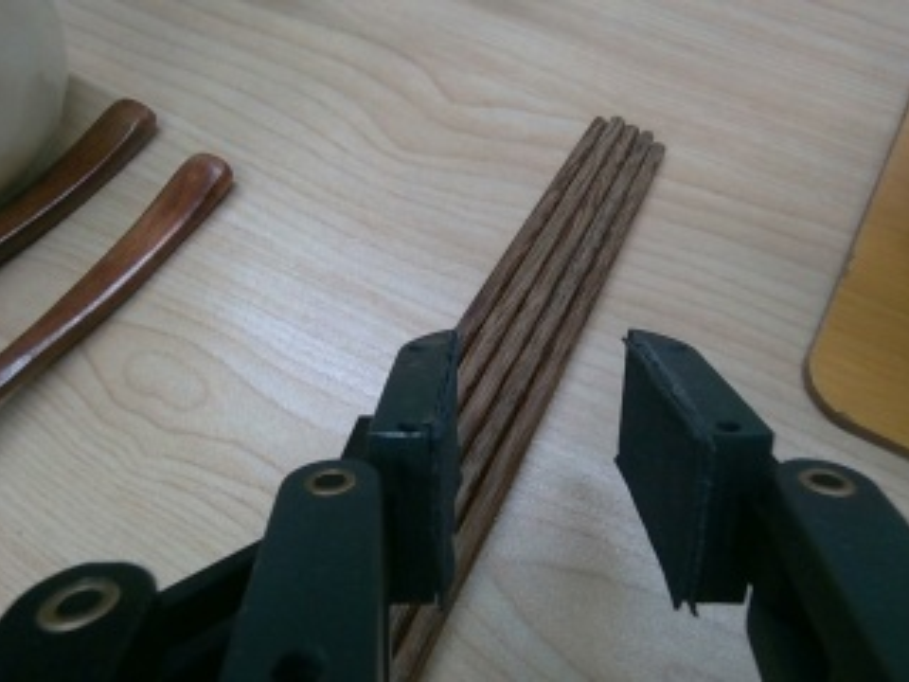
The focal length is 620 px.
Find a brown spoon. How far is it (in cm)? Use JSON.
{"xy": [120, 132], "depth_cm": 18.7}
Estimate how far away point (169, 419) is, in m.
0.15
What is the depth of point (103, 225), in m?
0.18
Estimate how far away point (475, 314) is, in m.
0.16
